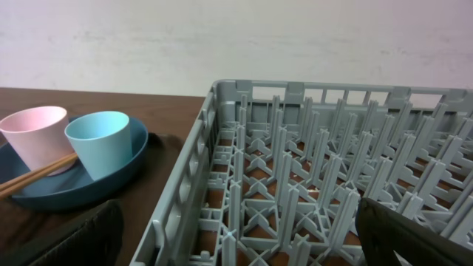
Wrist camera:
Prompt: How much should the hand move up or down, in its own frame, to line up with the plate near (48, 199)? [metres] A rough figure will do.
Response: down 0.11 metres

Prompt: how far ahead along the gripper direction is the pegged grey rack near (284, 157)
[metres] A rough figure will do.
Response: 0.16 metres

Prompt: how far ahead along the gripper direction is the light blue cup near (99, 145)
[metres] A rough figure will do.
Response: 0.18 metres

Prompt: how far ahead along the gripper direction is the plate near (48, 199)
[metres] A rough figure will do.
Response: 0.14 metres

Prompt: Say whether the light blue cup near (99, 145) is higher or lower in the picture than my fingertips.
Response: higher

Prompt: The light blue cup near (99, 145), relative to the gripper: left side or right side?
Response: left

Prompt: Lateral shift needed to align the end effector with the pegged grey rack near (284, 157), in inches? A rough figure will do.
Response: right 2 inches

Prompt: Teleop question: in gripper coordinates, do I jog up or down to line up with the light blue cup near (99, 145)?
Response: down

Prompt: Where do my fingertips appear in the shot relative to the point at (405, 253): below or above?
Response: above

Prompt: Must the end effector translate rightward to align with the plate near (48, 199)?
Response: nope

